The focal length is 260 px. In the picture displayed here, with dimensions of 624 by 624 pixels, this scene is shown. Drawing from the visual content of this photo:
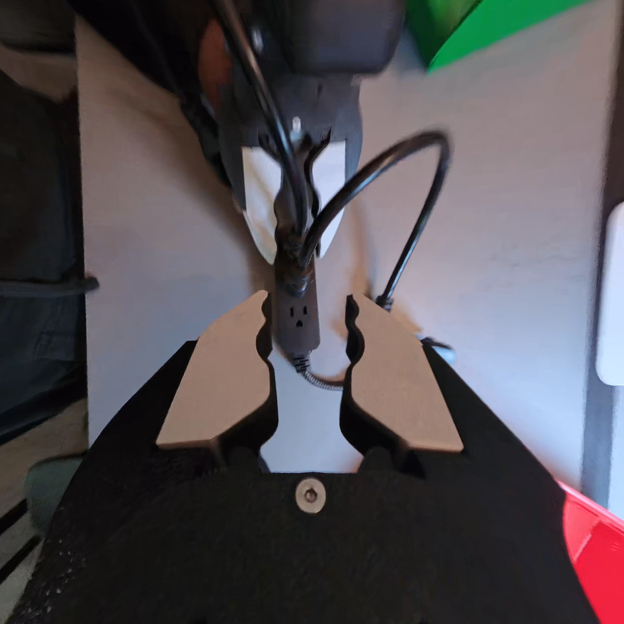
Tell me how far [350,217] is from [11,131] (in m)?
0.286

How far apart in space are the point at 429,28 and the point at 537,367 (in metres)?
0.369

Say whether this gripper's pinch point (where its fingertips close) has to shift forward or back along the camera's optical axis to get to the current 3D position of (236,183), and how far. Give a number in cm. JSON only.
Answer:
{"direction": "forward", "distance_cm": 3.8}

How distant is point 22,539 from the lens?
36.96 inches

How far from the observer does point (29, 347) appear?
22.7 centimetres

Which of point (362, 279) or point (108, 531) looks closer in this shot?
point (108, 531)

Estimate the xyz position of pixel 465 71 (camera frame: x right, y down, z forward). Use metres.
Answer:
(0.164, -0.257, 0.279)

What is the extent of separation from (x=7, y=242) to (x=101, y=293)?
2.70 inches

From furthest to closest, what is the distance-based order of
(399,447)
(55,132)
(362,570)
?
1. (55,132)
2. (399,447)
3. (362,570)

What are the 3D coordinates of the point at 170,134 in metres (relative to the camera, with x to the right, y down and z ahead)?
(-0.134, -0.169, 0.249)

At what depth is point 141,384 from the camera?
25.9cm

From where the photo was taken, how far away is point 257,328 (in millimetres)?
100

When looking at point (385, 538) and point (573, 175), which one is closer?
point (385, 538)

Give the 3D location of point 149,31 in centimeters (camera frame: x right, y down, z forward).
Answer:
(-13.8, -23.7, 22.2)

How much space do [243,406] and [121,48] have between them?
0.338 meters

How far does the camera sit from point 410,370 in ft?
0.269

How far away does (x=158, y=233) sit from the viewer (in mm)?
253

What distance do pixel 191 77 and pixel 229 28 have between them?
19.0 cm

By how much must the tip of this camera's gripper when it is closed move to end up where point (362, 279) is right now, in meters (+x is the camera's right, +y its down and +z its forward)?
(0.055, -0.026, 0.138)

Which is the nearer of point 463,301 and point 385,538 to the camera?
point 385,538

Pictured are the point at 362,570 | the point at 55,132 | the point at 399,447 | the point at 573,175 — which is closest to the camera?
the point at 362,570

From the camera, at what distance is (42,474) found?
0.299m

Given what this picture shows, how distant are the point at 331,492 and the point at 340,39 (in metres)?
0.129

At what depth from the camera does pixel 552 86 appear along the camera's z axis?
293 millimetres

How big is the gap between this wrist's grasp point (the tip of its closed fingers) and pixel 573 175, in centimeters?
37.5

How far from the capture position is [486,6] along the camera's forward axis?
20.1 cm

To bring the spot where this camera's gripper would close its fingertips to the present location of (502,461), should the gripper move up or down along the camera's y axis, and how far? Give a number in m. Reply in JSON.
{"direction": "down", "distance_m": 0.042}
